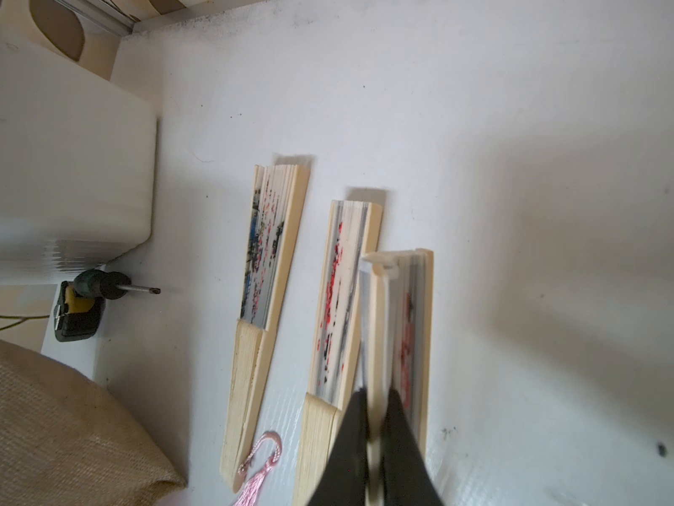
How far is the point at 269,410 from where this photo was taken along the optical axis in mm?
195

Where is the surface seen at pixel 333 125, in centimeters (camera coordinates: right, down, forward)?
(-0.1, -7.8, 18.7)

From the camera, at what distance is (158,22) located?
40.5cm

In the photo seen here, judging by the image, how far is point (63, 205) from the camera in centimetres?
28.1

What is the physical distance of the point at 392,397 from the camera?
0.262 ft

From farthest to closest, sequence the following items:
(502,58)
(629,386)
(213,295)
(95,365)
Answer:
(95,365), (213,295), (502,58), (629,386)

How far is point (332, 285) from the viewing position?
169 mm

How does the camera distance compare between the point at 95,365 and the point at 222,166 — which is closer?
the point at 222,166

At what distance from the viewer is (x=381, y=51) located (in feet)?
0.56

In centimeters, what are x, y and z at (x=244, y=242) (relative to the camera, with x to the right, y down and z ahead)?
(-7.0, -0.8, 23.0)

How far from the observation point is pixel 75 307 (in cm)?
39.3

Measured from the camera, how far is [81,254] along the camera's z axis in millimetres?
346

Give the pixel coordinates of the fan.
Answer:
[416,333]

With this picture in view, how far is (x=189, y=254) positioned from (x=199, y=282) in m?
0.03

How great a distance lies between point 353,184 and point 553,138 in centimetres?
10.2

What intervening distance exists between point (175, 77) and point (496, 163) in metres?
0.37

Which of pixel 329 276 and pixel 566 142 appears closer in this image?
pixel 566 142

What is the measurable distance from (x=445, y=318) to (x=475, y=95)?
0.335ft
